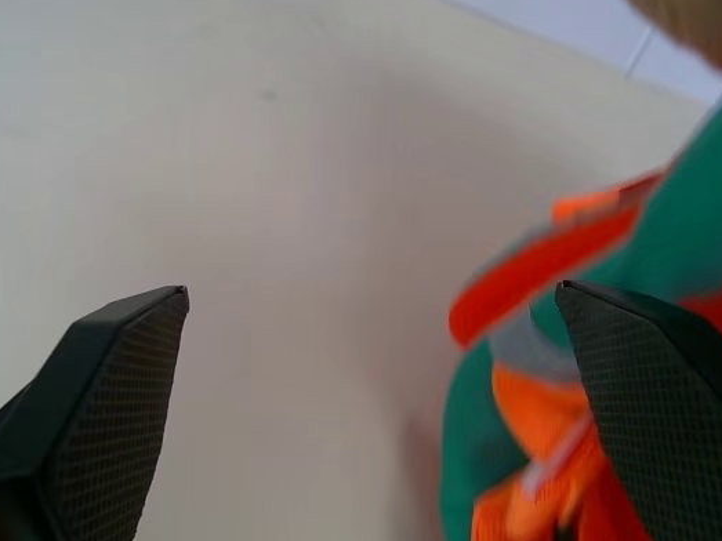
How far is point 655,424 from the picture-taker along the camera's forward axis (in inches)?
3.06

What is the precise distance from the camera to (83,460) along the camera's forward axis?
61 mm

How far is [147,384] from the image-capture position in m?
0.080

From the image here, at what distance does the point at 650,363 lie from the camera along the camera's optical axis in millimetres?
78

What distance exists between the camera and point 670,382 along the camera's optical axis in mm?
74

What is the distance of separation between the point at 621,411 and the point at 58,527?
0.079 meters

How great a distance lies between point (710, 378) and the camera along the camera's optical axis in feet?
0.224

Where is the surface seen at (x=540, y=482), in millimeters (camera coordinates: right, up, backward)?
(39, -46, -121)

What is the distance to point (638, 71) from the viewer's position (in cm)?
50.1

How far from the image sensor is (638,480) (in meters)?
0.083

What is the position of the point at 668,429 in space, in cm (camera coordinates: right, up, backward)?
(4.1, -2.1, -7.5)

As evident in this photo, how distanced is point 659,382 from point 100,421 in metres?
0.073

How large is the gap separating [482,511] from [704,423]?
0.259 ft

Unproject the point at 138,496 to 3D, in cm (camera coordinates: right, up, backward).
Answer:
(-3.2, -3.2, -7.6)

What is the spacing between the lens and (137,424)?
0.076m
